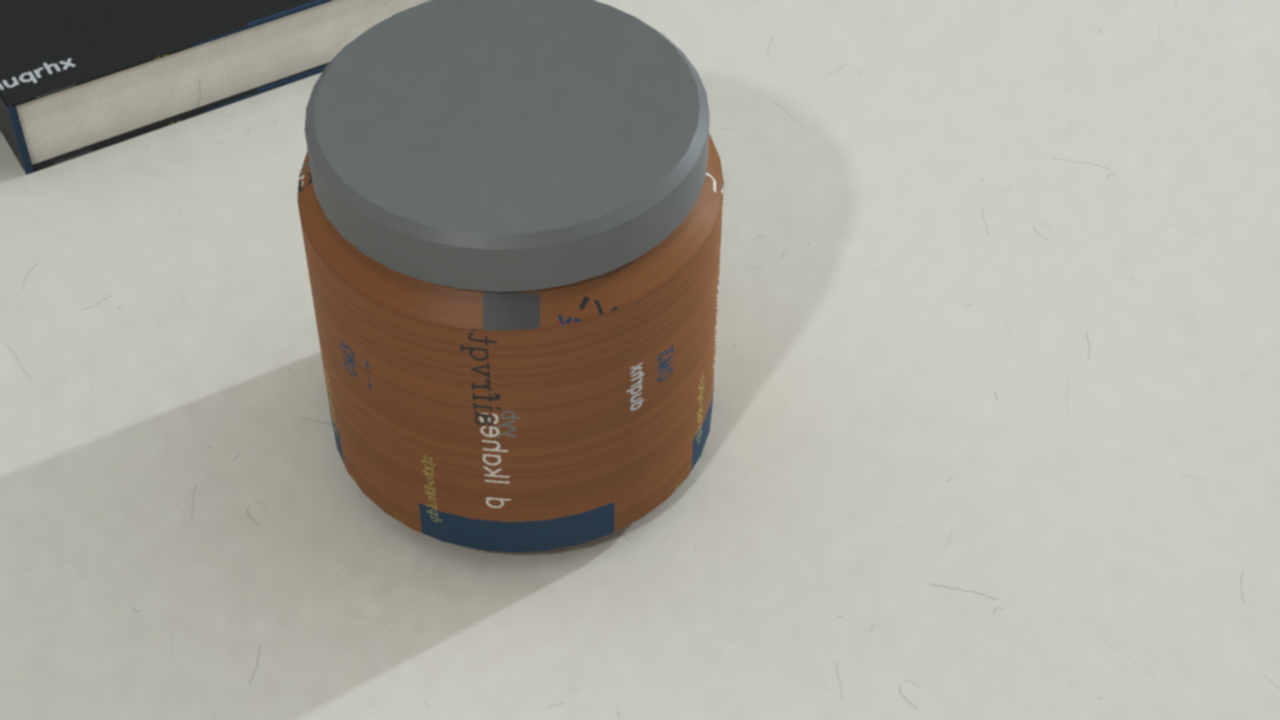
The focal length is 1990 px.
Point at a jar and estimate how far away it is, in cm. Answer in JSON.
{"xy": [514, 267], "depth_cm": 37.5}
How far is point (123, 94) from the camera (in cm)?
52.7
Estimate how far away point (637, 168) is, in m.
0.39
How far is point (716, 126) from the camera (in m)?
0.54
